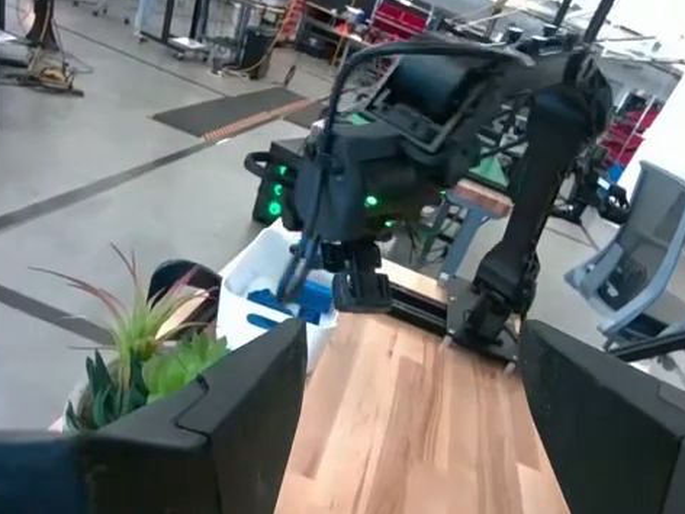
The surface at (437,370) lies at roughly 2 ft from the camera.
Comparing the surface at (97,231) and the surface at (160,195), the more distant object is the surface at (160,195).
The direct distance between the surface at (357,237) and the surface at (160,195) works out to 9 ft.
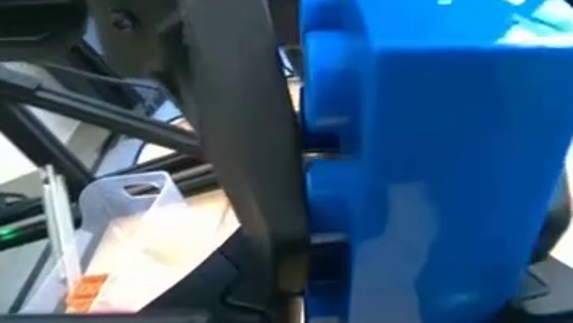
The surface at (90,273) lies at roughly 2 ft from the camera.
Comparing the surface at (243,74) and the surface at (61,108), the more distant object is the surface at (61,108).
The direct distance between the surface at (243,74) and the surface at (90,273) works out to 2 ft.
